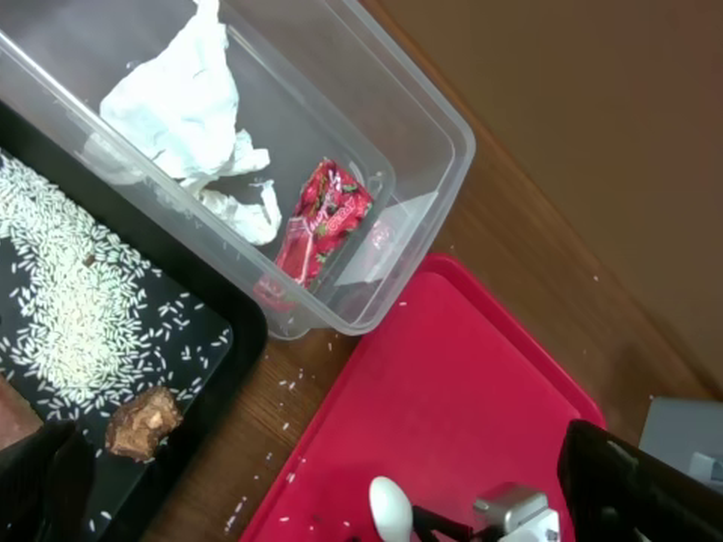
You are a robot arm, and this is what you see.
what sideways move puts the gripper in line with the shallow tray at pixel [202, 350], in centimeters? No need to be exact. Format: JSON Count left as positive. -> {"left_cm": 8}
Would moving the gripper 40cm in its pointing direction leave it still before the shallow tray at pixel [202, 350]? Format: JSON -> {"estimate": false}
